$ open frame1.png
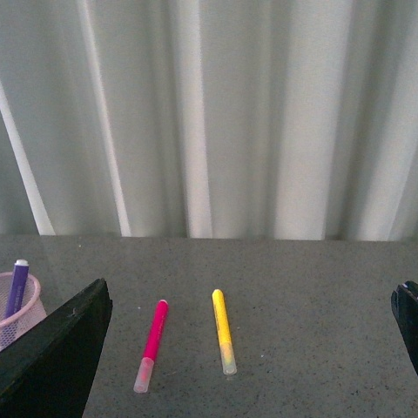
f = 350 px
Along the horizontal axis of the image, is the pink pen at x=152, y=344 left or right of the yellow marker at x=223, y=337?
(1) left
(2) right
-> 1
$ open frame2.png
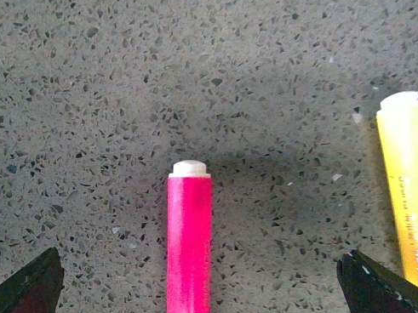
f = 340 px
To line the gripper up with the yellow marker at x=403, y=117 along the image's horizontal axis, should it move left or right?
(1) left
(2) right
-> 2
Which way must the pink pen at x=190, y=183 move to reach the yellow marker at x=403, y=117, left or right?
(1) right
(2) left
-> 1
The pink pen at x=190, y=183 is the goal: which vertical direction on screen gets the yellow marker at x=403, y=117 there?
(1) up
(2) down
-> 2
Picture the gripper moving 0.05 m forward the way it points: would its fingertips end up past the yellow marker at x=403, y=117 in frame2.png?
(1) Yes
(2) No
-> 1
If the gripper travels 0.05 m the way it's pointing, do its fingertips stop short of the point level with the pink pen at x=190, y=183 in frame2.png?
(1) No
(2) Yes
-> 1
